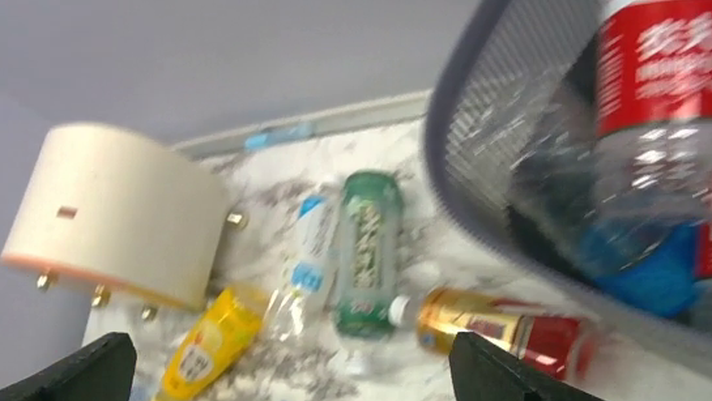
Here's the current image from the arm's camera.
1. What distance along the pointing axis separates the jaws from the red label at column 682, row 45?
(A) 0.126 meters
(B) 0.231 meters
(A) 0.126 meters
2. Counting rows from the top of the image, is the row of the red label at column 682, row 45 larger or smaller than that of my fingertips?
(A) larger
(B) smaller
(B) smaller
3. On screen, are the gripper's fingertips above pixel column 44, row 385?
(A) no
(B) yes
(B) yes
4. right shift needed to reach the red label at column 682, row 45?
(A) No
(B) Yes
(B) Yes
